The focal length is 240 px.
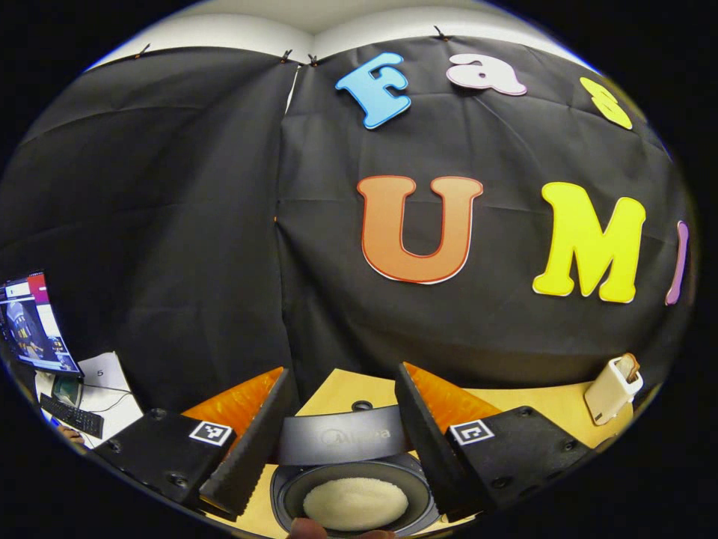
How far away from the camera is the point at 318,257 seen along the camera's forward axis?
69.5 cm

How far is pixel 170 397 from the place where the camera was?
52.1 cm

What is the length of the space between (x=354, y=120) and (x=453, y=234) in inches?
19.90

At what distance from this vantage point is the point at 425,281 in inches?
22.95

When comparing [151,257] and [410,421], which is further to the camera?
[151,257]

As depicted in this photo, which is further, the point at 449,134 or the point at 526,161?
the point at 449,134

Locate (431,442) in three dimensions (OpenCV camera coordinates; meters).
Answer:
(0.031, 0.080, 0.069)

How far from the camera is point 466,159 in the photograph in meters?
0.488

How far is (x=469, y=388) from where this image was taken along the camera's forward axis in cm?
57.7

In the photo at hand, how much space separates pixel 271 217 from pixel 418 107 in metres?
0.617

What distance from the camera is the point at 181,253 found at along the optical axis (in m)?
0.543

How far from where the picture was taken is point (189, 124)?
1.421 feet

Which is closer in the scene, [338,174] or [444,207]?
[444,207]

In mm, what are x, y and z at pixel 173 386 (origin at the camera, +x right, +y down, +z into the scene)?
(-641, 466, 539)

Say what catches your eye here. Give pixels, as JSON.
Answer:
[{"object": "rice cooker", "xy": [351, 479]}, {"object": "monitor", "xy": [29, 322]}]

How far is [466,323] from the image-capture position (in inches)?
21.49

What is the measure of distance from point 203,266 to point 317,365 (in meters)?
0.557

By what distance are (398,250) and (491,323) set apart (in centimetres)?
32.5
